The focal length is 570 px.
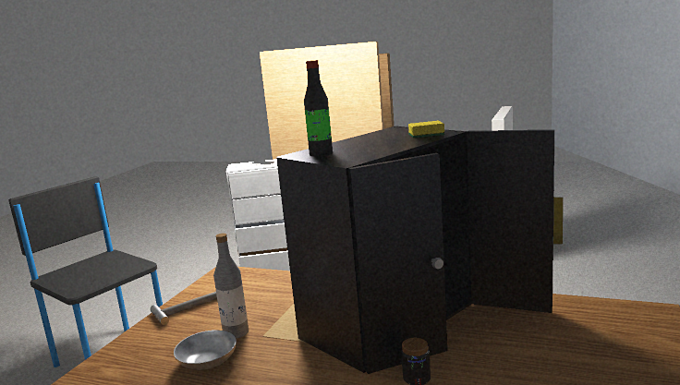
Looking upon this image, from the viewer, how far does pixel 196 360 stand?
150.8 centimetres

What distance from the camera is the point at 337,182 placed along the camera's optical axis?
1286 millimetres

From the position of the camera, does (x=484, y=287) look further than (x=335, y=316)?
Yes

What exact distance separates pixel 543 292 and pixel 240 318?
85.1 centimetres

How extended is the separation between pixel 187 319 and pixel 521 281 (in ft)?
3.292

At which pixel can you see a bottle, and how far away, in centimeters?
(229, 291), 157.2 centimeters

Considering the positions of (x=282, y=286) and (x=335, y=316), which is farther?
(x=282, y=286)

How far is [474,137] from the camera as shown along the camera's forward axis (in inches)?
60.54

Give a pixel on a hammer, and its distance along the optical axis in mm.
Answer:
(179, 307), 1789 mm

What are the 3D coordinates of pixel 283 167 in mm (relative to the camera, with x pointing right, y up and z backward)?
(-144, 63, -1428)

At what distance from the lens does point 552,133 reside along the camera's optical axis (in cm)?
145.6

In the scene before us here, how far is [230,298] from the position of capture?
62.11 inches

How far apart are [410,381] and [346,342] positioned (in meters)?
0.188

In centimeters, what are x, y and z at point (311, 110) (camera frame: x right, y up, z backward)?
(-6.8, 20.0, -137.2)

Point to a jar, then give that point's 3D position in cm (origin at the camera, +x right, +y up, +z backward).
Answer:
(416, 361), at (17.5, -38.8, -130.5)

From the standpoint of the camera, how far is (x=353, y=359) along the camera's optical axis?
4.635 ft

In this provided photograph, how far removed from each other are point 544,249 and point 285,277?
2.890 feet

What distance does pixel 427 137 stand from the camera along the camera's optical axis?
4.985ft

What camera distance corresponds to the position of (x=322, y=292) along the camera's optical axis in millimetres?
1437
